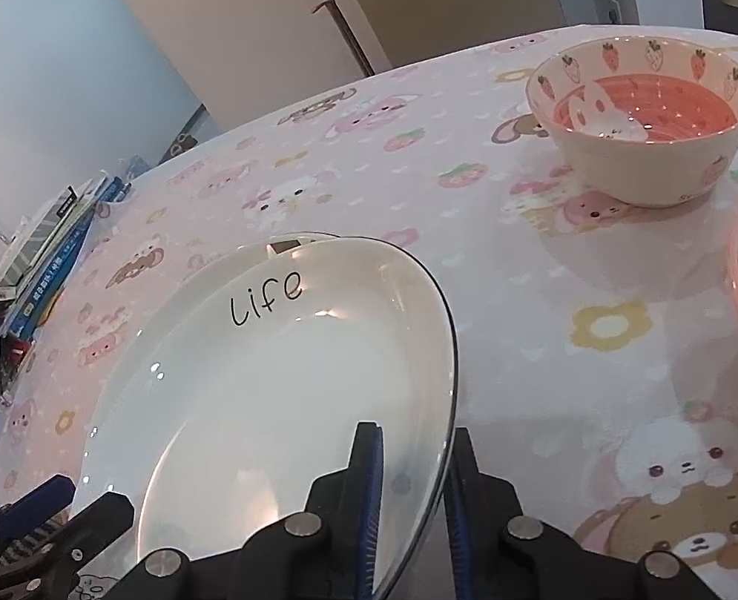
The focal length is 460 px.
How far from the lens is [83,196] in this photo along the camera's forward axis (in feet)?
1.938

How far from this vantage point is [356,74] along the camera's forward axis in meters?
1.603

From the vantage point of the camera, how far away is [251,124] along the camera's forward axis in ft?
1.738

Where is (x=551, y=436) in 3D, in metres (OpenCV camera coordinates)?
(0.068, 0.051, 0.155)

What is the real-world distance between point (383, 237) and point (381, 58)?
1377mm

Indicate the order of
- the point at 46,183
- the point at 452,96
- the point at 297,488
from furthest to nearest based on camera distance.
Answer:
the point at 46,183
the point at 452,96
the point at 297,488

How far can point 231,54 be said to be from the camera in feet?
5.211

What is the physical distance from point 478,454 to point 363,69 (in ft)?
5.187

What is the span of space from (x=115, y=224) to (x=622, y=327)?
0.608 m

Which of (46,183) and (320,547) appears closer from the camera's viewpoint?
(320,547)

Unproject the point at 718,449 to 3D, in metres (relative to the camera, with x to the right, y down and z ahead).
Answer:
(0.122, 0.052, 0.119)

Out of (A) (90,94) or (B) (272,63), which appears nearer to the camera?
(B) (272,63)

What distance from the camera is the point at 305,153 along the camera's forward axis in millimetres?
395

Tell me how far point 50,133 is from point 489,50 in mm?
2751

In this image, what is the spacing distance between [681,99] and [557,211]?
10.7 centimetres

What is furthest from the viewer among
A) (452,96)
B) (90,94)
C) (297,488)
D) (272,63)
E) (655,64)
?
(90,94)

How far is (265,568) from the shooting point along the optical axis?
2.60 inches

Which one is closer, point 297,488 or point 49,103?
point 297,488

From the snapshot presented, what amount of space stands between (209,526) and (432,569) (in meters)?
0.098

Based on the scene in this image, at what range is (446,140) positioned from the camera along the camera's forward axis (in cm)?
31.0

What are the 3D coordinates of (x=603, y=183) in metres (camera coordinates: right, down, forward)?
(0.108, -0.056, 0.188)

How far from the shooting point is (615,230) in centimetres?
19.8

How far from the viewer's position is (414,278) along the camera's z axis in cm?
15.5
